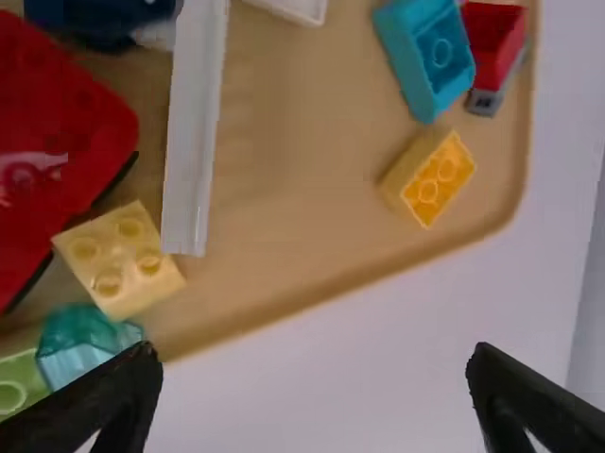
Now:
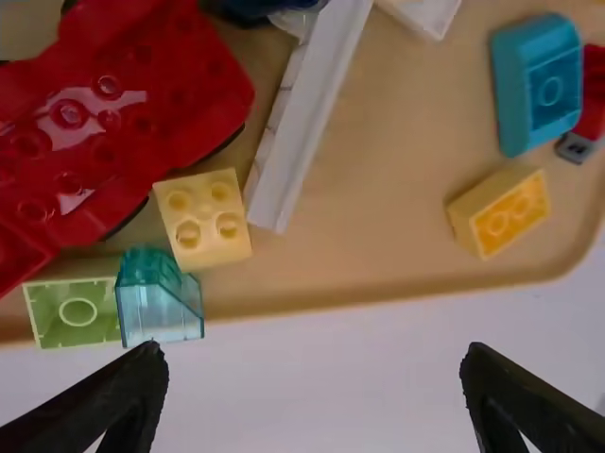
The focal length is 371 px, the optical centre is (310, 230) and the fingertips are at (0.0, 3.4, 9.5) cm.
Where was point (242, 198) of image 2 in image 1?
[158, 228]
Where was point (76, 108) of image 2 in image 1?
out of view
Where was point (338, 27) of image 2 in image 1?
[201, 31]
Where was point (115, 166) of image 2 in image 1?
[2, 230]
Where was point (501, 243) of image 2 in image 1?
[439, 209]
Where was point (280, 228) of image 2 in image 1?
[199, 251]
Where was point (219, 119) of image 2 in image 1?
[104, 152]
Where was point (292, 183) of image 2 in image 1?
[197, 201]
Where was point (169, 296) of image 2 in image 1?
[103, 352]
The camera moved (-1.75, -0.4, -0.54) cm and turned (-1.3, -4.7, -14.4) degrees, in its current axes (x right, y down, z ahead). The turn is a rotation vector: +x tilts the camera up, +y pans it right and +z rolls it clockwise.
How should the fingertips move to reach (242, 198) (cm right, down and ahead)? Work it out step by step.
In image 1: (158, 228)
Lens distortion: small
With the camera's turn undone = (158, 228) rotated by (1.3, 4.7, 14.4) degrees = (198, 187)
Shift in x = 198 - 242 = -44 px
Pixels from centre = 198 - 310 = -112 px
Depth = (focal length · move right - pixels from centre · move ahead) / shift = (371 · (-1.75) - (-112) · (-0.54)) / (-44) = (-649.25 - 60.48) / (-44) = -709.73 / (-44) = 16.1 cm
Right of the camera = (x - centre x) · depth / focal length = (242 - 310) · 16.1 / 371 = -3.0 cm
Down from the camera = (y - centre y) · depth / focal length = (198 - 230) · 16.1 / 371 = -1.4 cm
From the fingertips = (right, down, depth) - fingertips = (-3.0, -1.4, 16.1) - (0.0, 3.4, 9.5) = (-3.0, -4.8, 6.6) cm
Is that point where the fingertips would close? no
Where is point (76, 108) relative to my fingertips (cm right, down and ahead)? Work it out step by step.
In image 1: out of view, so can't triangulate
Estimated depth ≈ 12.1 cm
Right of the camera ≈ -7.8 cm
Down from the camera ≈ -4.0 cm
From the fingertips = (right, down, depth) - fingertips = (-7.8, -4.0, 12.1) - (0.0, 3.4, 9.5) = (-7.8, -7.4, 2.6) cm
Is that point where the fingertips would close? no
